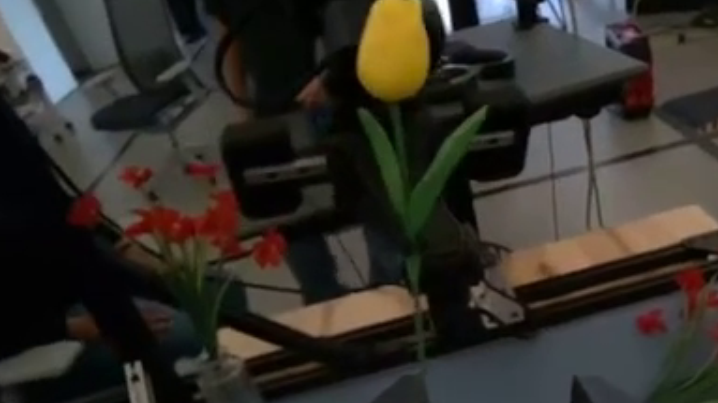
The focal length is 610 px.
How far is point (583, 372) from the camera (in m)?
0.684
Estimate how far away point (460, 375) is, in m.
0.723
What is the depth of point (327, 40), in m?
0.344
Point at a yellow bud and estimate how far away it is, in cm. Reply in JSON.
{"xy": [392, 49], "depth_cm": 30.5}
